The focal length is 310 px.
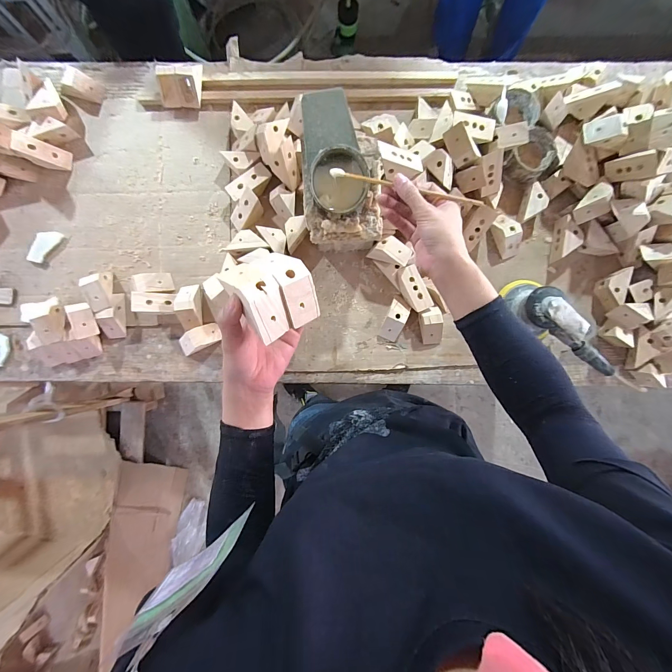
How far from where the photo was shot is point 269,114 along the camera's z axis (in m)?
0.577

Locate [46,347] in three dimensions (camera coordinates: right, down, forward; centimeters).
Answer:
(-53.4, 2.1, 58.0)

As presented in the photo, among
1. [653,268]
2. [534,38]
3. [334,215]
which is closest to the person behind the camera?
[334,215]

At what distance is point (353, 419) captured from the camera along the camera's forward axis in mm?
463

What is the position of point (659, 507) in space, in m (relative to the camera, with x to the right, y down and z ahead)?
(0.219, 0.117, 0.214)

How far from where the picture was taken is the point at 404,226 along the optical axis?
428 millimetres

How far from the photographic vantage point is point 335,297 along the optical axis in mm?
614

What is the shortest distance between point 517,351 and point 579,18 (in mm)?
1949

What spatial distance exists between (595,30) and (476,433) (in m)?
1.872

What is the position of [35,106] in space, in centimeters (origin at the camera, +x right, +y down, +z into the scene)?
(-55.1, -42.1, 57.7)

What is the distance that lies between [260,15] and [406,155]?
1.699m

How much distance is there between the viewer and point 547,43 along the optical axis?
1475 millimetres

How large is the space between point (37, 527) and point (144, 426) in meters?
0.595

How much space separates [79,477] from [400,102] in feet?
5.561

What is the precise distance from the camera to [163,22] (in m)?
0.772

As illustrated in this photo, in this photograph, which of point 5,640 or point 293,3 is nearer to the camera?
point 5,640

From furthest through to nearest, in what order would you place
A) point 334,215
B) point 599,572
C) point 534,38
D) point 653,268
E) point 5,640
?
point 534,38 → point 5,640 → point 653,268 → point 334,215 → point 599,572

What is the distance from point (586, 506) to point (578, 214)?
560mm

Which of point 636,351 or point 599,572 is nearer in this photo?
point 599,572

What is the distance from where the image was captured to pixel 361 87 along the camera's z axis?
624 mm

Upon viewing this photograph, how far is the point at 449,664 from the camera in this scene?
0.488 ft

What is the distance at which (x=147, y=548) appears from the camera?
127.5 centimetres
